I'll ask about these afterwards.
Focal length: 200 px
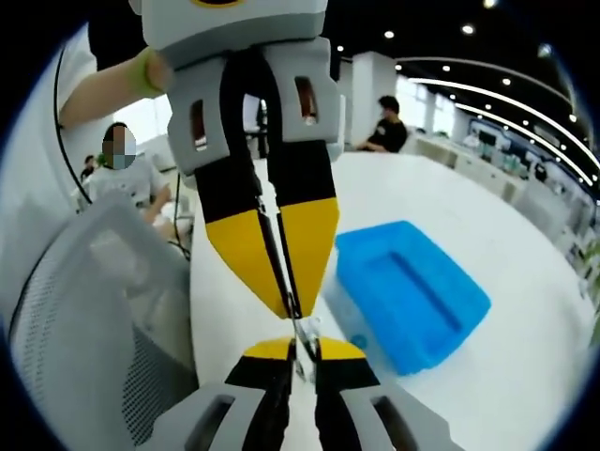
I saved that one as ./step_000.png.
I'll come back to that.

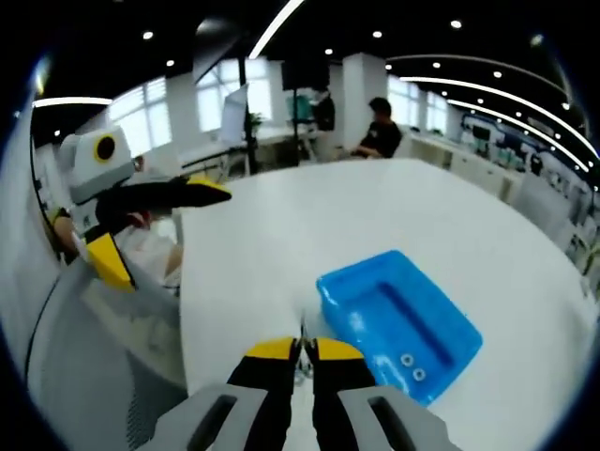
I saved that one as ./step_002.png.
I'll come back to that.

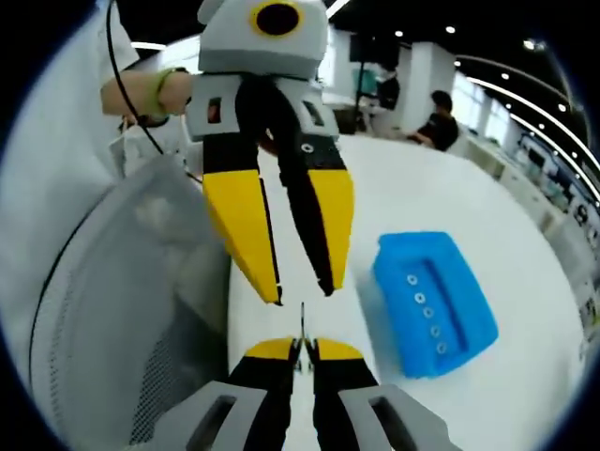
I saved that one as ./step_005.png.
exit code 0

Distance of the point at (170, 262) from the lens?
Roughly 175 millimetres.

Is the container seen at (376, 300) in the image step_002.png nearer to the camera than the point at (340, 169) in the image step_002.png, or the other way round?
The container seen at (376, 300) in the image step_002.png.

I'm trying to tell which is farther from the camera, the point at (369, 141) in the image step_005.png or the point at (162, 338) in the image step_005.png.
The point at (369, 141) in the image step_005.png.

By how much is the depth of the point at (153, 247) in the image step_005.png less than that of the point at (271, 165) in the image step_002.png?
2423 millimetres.

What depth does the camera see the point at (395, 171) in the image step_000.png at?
Roughly 637 millimetres.

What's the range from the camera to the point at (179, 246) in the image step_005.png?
Roughly 192 millimetres.

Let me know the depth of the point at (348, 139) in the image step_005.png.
Roughly 661 millimetres.

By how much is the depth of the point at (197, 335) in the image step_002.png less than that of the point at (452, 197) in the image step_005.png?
222 millimetres.

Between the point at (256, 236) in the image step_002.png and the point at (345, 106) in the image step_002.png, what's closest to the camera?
The point at (256, 236) in the image step_002.png.

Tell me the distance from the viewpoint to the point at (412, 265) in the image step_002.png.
Roughly 218 millimetres.

